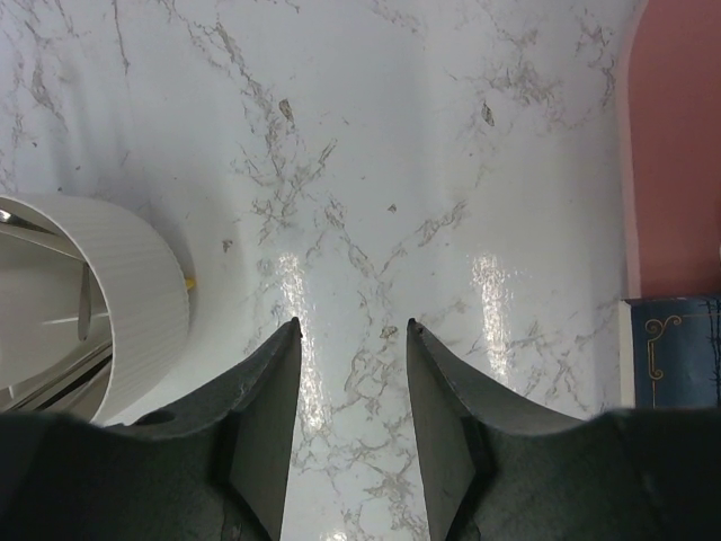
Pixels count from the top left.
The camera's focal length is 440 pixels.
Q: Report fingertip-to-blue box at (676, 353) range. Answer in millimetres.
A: About 183 mm from the blue box at (676, 353).
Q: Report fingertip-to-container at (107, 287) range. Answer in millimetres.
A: About 147 mm from the container at (107, 287).
